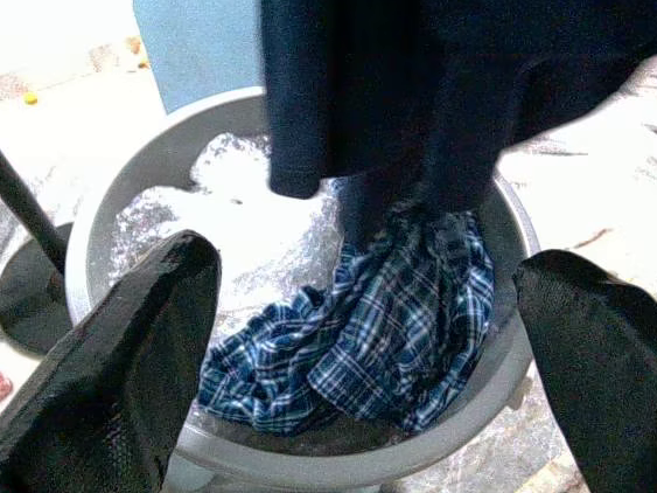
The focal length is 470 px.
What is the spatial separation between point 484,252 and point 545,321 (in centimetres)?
31.8

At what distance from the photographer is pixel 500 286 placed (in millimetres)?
376

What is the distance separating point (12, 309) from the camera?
35.63 inches

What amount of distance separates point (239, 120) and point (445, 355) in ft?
0.895

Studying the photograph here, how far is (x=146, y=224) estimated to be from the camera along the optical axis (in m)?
0.358

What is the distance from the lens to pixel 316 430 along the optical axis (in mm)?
334

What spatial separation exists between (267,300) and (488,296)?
17.8cm

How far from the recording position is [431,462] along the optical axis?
0.865 feet

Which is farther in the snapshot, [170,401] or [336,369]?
[336,369]

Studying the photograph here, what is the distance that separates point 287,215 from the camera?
377 millimetres

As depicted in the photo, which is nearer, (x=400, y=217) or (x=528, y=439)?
(x=400, y=217)

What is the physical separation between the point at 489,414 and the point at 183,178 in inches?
12.26

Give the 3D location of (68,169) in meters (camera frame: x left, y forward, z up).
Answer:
(0.620, 1.112, 0.182)

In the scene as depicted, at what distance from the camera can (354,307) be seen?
1.069 feet

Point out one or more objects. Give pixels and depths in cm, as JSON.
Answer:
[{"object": "blue plaid shirt", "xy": [385, 318], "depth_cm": 32.5}]

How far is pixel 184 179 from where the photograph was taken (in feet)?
1.380

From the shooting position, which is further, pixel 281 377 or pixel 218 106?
pixel 218 106

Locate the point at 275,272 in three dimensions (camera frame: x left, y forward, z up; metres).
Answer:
(0.039, 0.345, -0.020)
